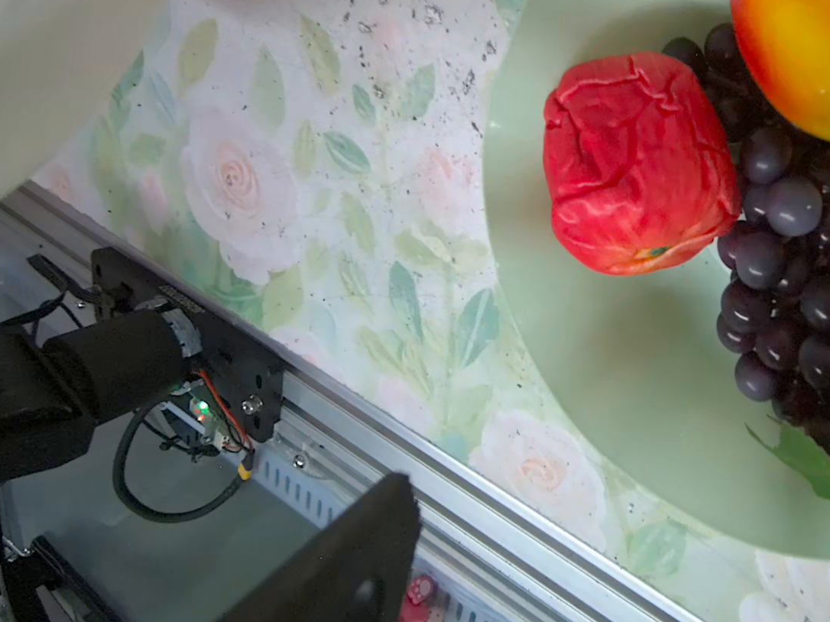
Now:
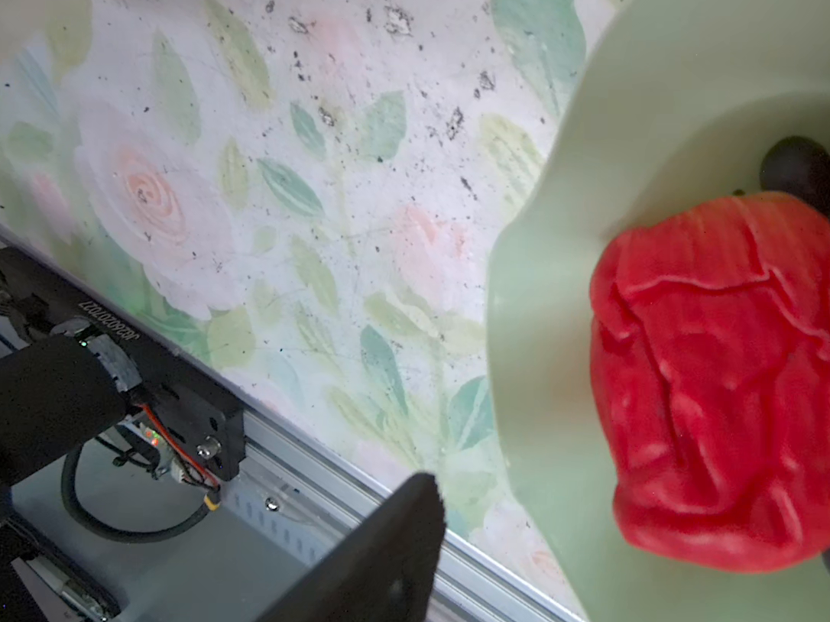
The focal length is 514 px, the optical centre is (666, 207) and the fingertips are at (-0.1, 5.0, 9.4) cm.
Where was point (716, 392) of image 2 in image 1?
[605, 128]
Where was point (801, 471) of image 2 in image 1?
[646, 158]
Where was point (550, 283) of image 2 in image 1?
[524, 143]
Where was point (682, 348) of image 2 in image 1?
[587, 111]
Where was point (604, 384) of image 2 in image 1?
[548, 151]
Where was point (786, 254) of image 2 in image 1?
[649, 66]
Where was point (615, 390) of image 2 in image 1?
[553, 147]
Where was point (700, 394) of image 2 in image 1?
[596, 130]
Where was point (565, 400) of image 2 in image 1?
[536, 219]
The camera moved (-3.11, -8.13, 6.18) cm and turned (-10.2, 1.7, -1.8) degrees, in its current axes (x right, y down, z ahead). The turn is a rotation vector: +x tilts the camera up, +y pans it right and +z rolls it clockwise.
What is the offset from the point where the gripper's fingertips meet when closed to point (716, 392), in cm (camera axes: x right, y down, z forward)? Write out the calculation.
Same point in image 1: (605, 128)
Lens distortion: small
Corrected for the turn = (605, 128) rotated by (10.2, -1.7, 1.8) degrees = (590, 28)
Shift in y = 28 − 392 = -364 px
Pixels from centre = 28 − 207 = -179 px
Depth = (focal length × move down − pixels from centre × move ahead) ÷ shift = (514 × (-8.13) − (-179) × 6.18) ÷ (-364) = (-4178.82 − (-1106.22)) ÷ (-364) = -3072.6 ÷ (-364) = 8.4 cm
Right of the camera ≈ 0.8 cm
Down from the camera ≈ 2.8 cm
From the fingertips = (right, down, depth) − fingertips = (0.8, 2.8, 8.4) − (-0.1, 5.0, 9.4) = (0.9, -2.2, -1.0) cm
Between the fingers? no
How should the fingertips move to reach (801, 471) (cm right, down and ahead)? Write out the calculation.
Same point in image 1: (646, 158)
Lens distortion: small
Corrected for the turn = (646, 158) rotated by (10.2, -1.7, 1.8) degrees = (633, 62)
Shift in y = 62 − 471 = -409 px
Pixels from centre = 62 − 207 = -145 px
Depth = (focal length × move down − pixels from centre × move ahead) ÷ shift = (514 × (-8.13) − (-145) × 6.18) ÷ (-409) = (-4178.82 − (-896.1)) ÷ (-409) = -3282.72 ÷ (-409) = 8.0 cm
Right of the camera ≈ 2.1 cm
Down from the camera ≈ 3.8 cm
From the fingertips = (right, down, depth) − fingertips = (2.1, 3.8, 8.0) − (-0.1, 5.0, 9.4) = (2.2, -1.2, -1.4) cm
Between the fingers? maybe
